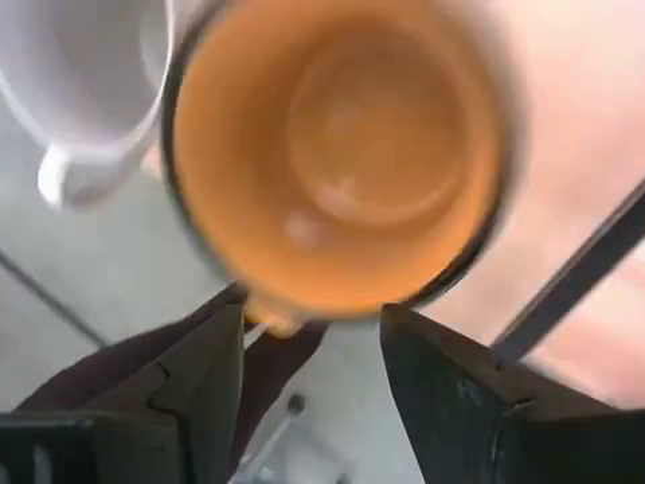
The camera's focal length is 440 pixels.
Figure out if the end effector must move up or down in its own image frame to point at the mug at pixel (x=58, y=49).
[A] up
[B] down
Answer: A
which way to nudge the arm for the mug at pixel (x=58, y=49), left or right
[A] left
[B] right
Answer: A
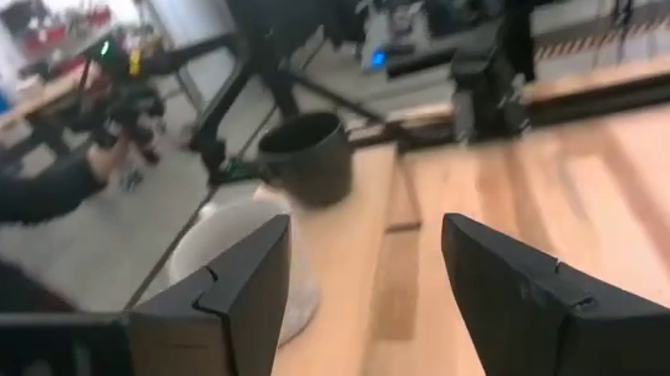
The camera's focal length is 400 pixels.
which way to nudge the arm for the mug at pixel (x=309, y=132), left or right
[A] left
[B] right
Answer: A
